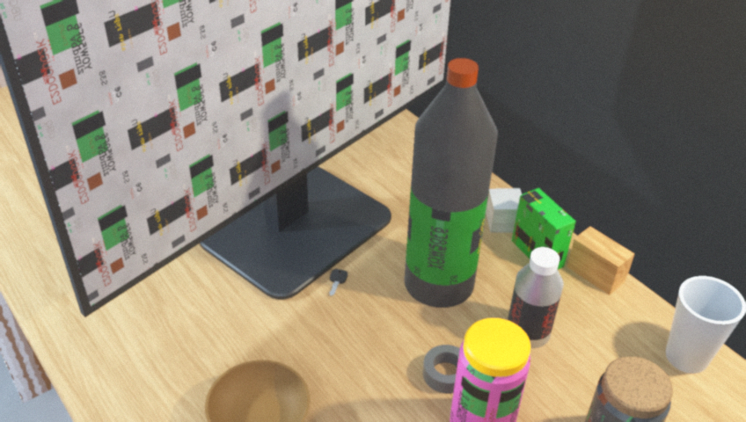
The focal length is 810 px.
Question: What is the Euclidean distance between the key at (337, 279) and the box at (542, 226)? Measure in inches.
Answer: 10.3

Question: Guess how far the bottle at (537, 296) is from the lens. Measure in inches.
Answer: 34.8

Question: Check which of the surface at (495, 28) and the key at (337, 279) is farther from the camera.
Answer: surface at (495, 28)

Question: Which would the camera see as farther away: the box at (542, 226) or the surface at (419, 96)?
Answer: surface at (419, 96)

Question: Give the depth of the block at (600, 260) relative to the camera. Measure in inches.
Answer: 39.0

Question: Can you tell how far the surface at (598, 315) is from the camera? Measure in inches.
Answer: 38.6

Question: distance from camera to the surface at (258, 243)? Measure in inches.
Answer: 41.2

